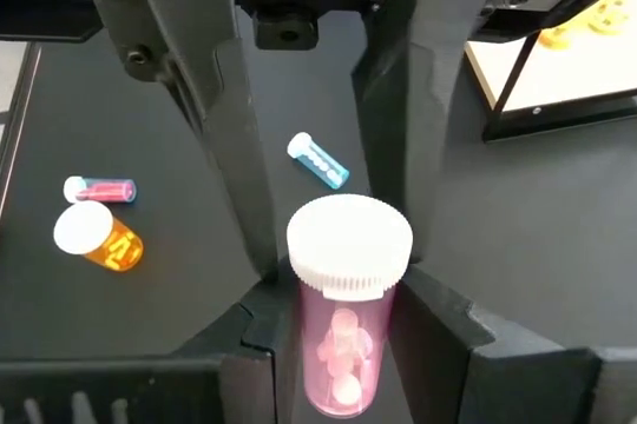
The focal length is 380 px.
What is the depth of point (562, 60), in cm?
36.1
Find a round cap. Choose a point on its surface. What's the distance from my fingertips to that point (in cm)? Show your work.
Where the fingertips would meet: at (351, 273), depth ≈ 10.9 cm
Round cap: at (86, 222), depth ≈ 31.5 cm
Forward = object depth − fingertip depth = 31.5 − 10.9 = 20.6 cm
Right of the fingertips ≈ -20.0 cm
Down from the fingertips ≈ -0.7 cm
Distance = √(forward² + right² + down²) = √(20.6² + (-20.0)² + (-0.7)²) = 28.7 cm
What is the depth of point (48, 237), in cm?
38.9
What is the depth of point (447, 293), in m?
0.08
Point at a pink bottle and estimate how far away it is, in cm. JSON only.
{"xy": [348, 233], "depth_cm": 8.5}
